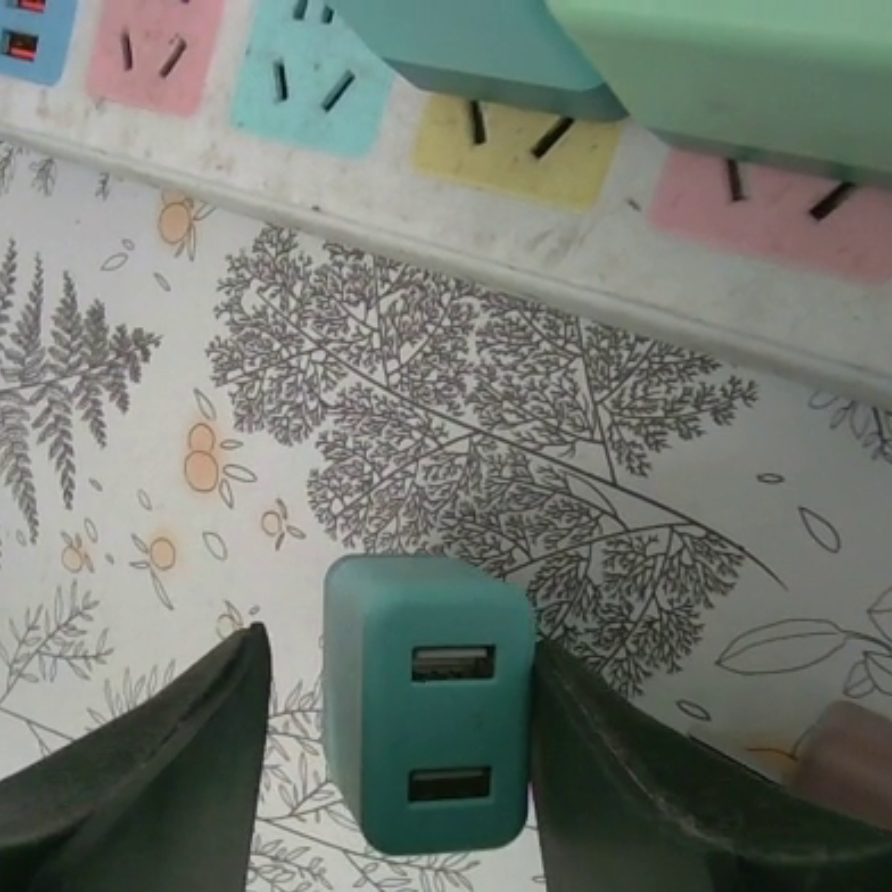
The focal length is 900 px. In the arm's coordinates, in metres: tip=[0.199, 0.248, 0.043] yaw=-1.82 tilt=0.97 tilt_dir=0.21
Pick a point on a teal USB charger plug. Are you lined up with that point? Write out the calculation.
Teal USB charger plug: pixel (426, 704)
Where the gripper would land if it went straight down: (394, 657)
Offset right in the image ~ 0.014 m
Offset up in the image ~ -0.004 m
Image right, in the arm's axes = (cos(yaw), sin(yaw)) = (cos(-1.82), sin(-1.82)) = (-0.247, -0.969)
Image up, in the arm's axes = (-sin(yaw), cos(yaw)) = (0.969, -0.247)
Move = offset right * image right + offset up * image up = 0.014 * (-0.247, -0.969) + (-0.004) * (0.969, -0.247) = (-0.007, -0.013) m
Target = tip + move = (0.199, 0.248) + (-0.007, -0.013) = (0.192, 0.235) m
Length of the move = sqrt((-0.007)**2 + (-0.013)**2) = 0.015 m
Lined up (within 0.02 m)? 0.015 < 0.02, so yes
